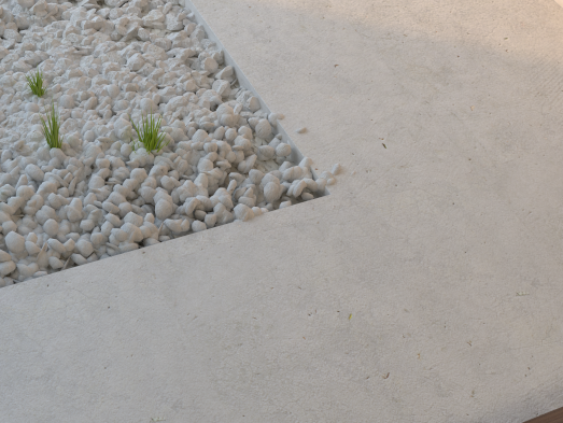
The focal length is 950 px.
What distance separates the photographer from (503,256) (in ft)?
7.61

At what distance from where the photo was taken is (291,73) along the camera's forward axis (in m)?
2.72

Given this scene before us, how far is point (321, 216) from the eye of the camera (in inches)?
92.2

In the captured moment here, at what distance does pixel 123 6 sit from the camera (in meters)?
2.90

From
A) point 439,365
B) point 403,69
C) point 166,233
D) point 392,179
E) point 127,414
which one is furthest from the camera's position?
point 403,69

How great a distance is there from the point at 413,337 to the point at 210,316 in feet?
1.48

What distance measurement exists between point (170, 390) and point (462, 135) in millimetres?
1141

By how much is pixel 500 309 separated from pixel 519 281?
0.11 m

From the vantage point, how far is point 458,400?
2.00 meters

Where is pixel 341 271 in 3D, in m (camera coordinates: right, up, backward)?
(0.14, -0.14, -2.22)

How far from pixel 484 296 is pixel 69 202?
39.4 inches

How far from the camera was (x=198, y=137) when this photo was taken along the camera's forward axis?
247 cm

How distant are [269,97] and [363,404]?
1.00 metres

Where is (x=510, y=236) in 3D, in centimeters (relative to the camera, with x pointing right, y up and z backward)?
(56, -6, -237)

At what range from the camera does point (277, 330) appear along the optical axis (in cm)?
208

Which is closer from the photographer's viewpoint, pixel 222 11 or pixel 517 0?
pixel 222 11

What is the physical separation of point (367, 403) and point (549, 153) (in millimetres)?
994

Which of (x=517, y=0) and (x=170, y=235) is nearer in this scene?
(x=170, y=235)

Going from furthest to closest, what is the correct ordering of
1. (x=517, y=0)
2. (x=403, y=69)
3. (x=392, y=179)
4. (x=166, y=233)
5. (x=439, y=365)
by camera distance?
1. (x=517, y=0)
2. (x=403, y=69)
3. (x=392, y=179)
4. (x=166, y=233)
5. (x=439, y=365)

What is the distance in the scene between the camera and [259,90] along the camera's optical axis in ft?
8.71

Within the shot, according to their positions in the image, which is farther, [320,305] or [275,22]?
[275,22]

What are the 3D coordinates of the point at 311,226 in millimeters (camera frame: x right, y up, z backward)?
(72, -38, -2315)

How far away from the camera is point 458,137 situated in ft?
8.58
